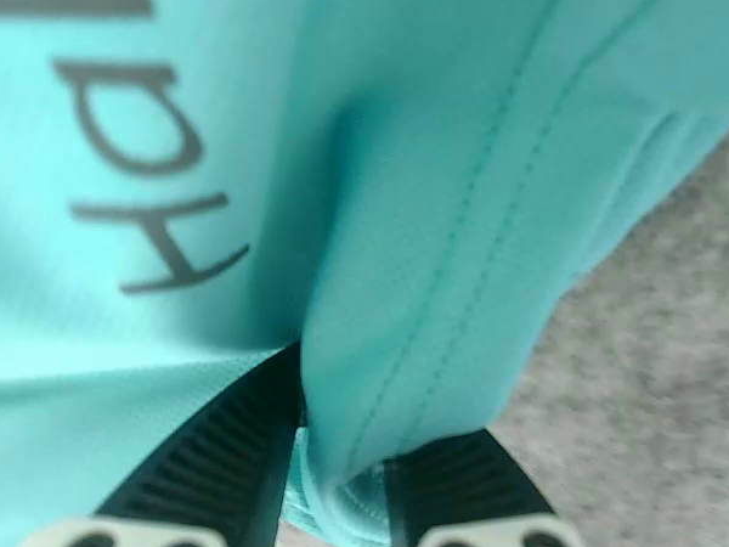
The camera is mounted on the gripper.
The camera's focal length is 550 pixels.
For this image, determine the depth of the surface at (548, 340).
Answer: The camera is 12.2 cm from the surface at (548, 340).
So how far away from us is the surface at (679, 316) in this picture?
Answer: I'd estimate 11.7 cm.
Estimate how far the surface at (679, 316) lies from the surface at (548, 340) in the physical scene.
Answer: Just about 2.8 cm.
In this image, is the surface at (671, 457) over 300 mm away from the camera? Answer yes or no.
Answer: No.
